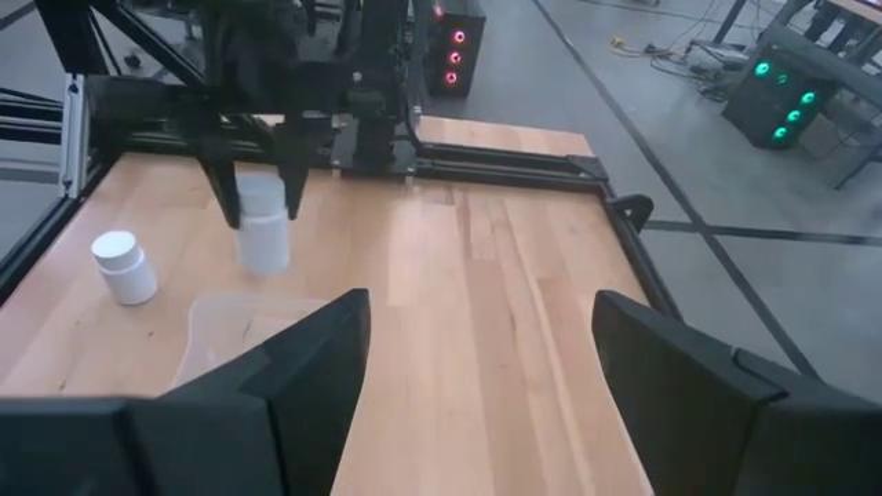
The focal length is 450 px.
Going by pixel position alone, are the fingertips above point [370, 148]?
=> no
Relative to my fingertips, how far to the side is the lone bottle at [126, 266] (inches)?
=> 12.2 inches left
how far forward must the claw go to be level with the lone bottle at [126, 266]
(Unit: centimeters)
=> 29.1 centimeters
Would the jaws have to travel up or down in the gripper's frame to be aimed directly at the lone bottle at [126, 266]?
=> down
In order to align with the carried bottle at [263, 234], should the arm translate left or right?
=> left
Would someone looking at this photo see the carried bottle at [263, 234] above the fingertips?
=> yes
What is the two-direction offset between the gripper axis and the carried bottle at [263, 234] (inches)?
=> 5.5 inches left, 2.1 inches down
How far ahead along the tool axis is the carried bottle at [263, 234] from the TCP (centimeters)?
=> 21.3 centimeters
